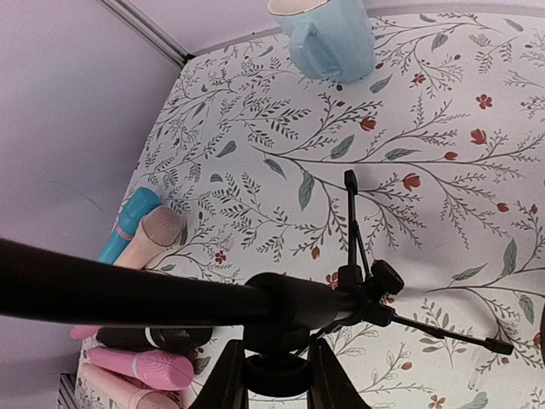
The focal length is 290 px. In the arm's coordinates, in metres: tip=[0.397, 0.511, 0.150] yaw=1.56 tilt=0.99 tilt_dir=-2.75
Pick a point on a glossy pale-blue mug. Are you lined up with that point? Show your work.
Glossy pale-blue mug: at (332, 38)
Where the gripper would land if lowered vertically: (277, 351)
Error right in the picture ≈ 0.030 m
Error up in the picture ≈ 0.226 m
Picture right, in the arm's axes = (cos(yaw), sin(yaw)) = (cos(1.56), sin(1.56)) = (0.011, 1.000)
Picture up, in the arm's axes = (-sin(yaw), cos(yaw)) = (-1.000, 0.011)
Move = error right × picture right + error up × picture up = 0.030 × (0.011, 1.000) + 0.226 × (-1.000, 0.011) = (-0.226, 0.032) m
Goal = tip + move = (0.397, 0.511) + (-0.226, 0.032) = (0.171, 0.543) m
Distance to move = √((-0.226)² + 0.032²) = 0.228 m
Lined up (within 0.02 m)? 0.228 ≥ 0.02, so no
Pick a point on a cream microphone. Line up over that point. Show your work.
Cream microphone: at (162, 227)
Where the gripper would land if lowered vertically: (277, 351)
Error right in the picture ≈ -0.206 m
Error up in the picture ≈ 0.118 m
Picture right, in the arm's axes = (cos(yaw), sin(yaw)) = (cos(1.56), sin(1.56)) = (0.011, 1.000)
Picture up, in the arm's axes = (-sin(yaw), cos(yaw)) = (-1.000, 0.011)
Move = error right × picture right + error up × picture up = -0.206 × (0.011, 1.000) + 0.118 × (-1.000, 0.011) = (-0.120, -0.205) m
Goal = tip + move = (0.397, 0.511) + (-0.120, -0.205) = (0.277, 0.306) m
Distance to move = √((-0.120)² + (-0.205)²) = 0.238 m
Lined up before the move (within 0.02 m)? 0.238 ≥ 0.02, so no
